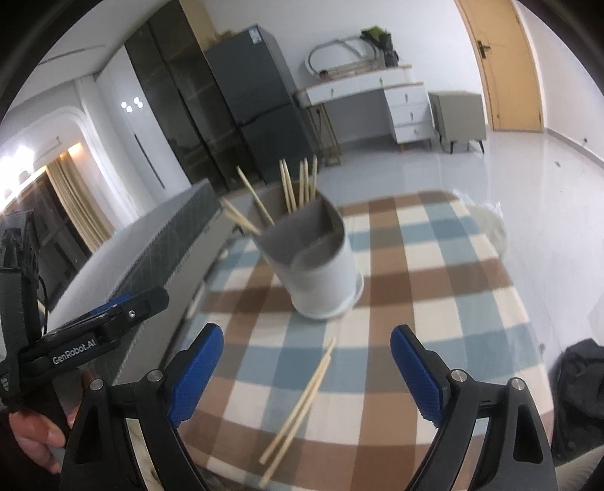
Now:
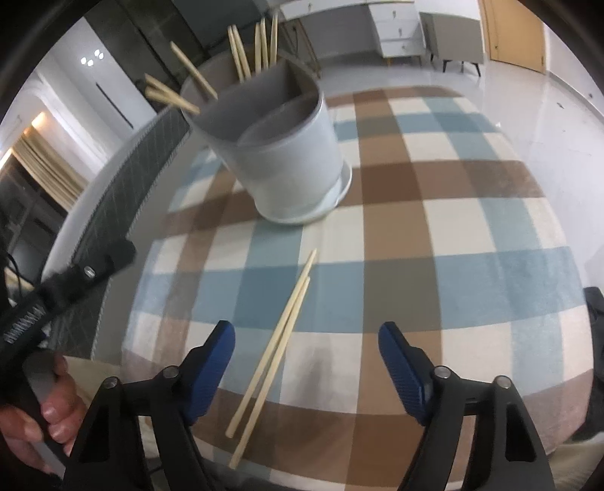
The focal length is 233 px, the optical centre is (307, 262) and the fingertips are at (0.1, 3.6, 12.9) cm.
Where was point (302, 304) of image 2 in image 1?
[325, 373]
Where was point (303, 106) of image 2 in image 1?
[333, 240]
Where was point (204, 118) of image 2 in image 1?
[264, 240]
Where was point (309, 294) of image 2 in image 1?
[330, 367]
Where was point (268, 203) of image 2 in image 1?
[303, 304]
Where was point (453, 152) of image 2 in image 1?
[441, 260]
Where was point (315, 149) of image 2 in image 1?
[339, 273]
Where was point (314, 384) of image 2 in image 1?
[329, 426]
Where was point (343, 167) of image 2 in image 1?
[357, 278]
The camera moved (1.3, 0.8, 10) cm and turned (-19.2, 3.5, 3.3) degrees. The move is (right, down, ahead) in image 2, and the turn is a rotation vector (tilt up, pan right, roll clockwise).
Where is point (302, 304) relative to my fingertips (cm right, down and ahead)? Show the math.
In image 1: (325, 373)
Lens distortion: too large to triangulate
Depth ≈ 19.8 cm
Right of the camera = (x - centre x) * depth / focal length = (302 - 307) * 19.8 / 233 = -0.4 cm
Down from the camera = (y - centre y) * depth / focal length = (304 - 262) * 19.8 / 233 = 3.6 cm
Offset = (right, down, depth) - fingertips = (-0.4, 3.6, 19.8) - (0.1, 3.6, 12.9) = (-0.5, 0.0, 6.9) cm
Between the fingers? no
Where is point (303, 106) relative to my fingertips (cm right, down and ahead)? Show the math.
In image 1: (333, 240)
Lens distortion: too large to triangulate
Depth ≈ 15.8 cm
Right of the camera ≈ -0.4 cm
Down from the camera ≈ -12.6 cm
Offset = (right, down, depth) - fingertips = (-0.4, -12.6, 15.8) - (0.1, 3.6, 12.9) = (-0.5, -16.2, 2.9) cm
Between the fingers? no
